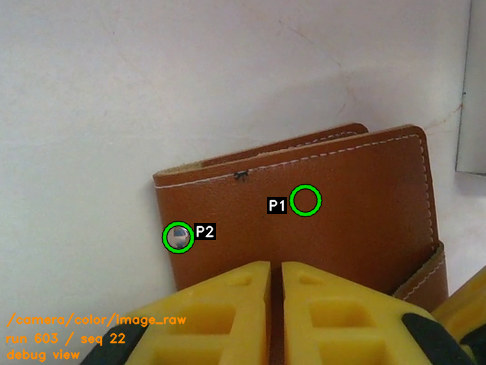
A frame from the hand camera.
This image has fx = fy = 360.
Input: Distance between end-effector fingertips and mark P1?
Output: 0.022 metres
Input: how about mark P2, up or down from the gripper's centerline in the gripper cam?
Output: up
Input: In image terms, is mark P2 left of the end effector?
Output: yes
